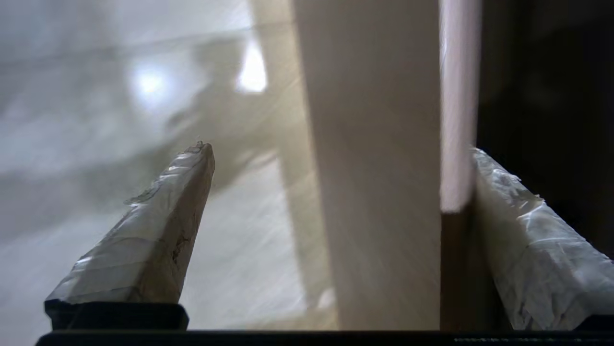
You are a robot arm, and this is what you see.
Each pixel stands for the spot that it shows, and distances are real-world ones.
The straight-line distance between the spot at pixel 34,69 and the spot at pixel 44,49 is 1.8 cm.
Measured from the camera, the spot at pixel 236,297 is 33.3 cm away.
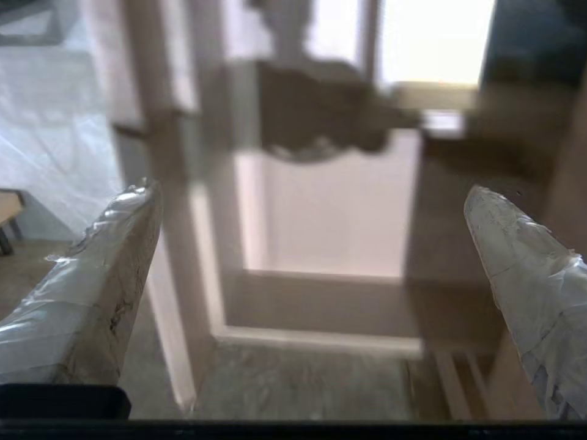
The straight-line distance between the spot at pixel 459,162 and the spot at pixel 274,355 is 38.4 cm.
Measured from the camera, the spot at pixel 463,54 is 42.8 cm away.
